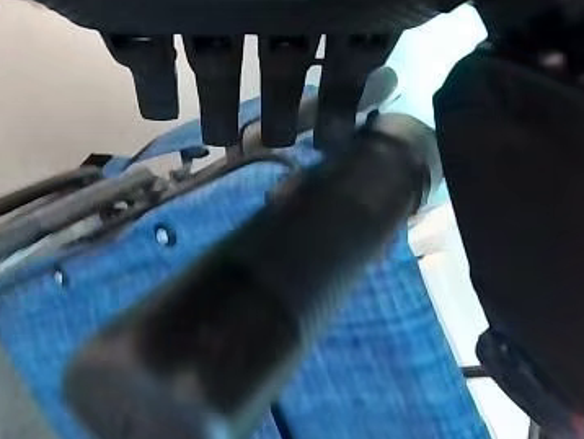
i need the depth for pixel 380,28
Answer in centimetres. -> 8
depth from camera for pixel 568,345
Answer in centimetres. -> 8
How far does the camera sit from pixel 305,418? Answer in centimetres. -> 25
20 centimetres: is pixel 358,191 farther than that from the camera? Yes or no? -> no
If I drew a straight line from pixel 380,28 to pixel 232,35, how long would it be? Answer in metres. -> 0.03
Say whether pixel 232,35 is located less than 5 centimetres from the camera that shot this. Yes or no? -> no
